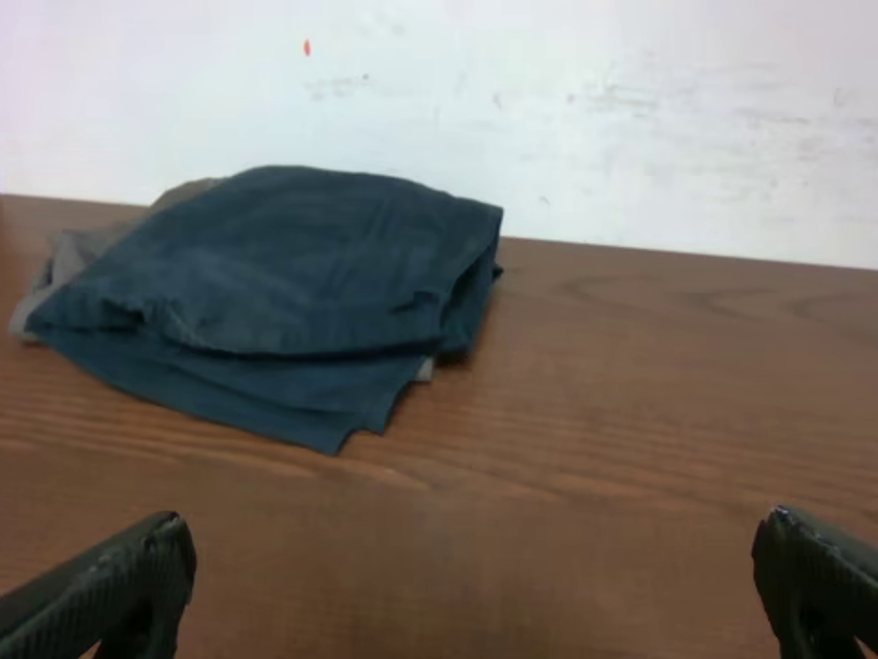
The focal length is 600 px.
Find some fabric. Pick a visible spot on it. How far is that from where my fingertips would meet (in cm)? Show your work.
Where the fingertips would meet: pixel (469, 540), depth ≈ 9.5 cm
Fabric: pixel (266, 310), depth ≈ 38.4 cm
Forward = object depth - fingertip depth = 38.4 - 9.5 = 28.9 cm
Right of the fingertips ≈ -13.4 cm
Down from the fingertips ≈ -4.7 cm
Straight-line distance = √(forward² + right² + down²) = √(28.9² + (-13.4)² + (-4.7)²) = 32.2 cm
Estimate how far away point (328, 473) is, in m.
0.33
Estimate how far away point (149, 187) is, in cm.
62.6
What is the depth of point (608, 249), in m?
0.60
